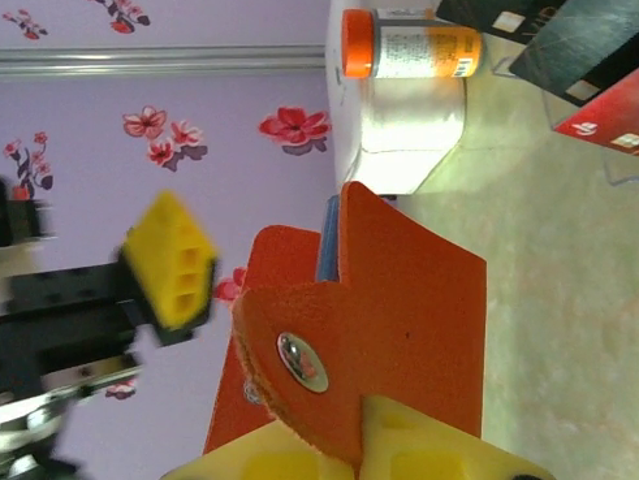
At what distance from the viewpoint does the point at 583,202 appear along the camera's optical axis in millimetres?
268

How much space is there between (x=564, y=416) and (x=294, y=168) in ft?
1.985

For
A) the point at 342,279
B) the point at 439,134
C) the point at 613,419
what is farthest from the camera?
the point at 439,134

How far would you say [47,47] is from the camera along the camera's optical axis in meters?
0.813

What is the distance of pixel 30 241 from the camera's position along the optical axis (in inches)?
10.74

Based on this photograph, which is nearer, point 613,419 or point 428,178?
point 613,419

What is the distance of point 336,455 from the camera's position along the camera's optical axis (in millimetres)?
70

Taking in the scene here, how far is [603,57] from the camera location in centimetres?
16.4

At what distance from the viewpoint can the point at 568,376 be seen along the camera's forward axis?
0.965 ft

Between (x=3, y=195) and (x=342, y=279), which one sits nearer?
(x=342, y=279)

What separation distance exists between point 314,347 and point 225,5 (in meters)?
0.753

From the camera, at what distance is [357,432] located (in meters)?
0.077

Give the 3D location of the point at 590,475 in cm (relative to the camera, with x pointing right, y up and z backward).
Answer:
(15.2, -13.2, -27.7)

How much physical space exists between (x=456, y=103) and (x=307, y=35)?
0.456 metres

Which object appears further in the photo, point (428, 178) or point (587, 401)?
point (428, 178)

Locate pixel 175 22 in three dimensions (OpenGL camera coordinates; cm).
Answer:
(-21.9, 33.0, -76.8)

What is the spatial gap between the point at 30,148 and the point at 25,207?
0.634m

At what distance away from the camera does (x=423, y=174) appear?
557 millimetres

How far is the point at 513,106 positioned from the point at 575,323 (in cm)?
15.5

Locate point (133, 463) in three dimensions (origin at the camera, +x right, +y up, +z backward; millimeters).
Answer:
(-262, -316, -734)

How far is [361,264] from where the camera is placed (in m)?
0.115

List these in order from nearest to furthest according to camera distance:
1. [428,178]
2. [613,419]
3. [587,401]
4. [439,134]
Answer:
1. [613,419]
2. [587,401]
3. [439,134]
4. [428,178]

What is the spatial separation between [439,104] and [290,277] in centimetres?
33.0
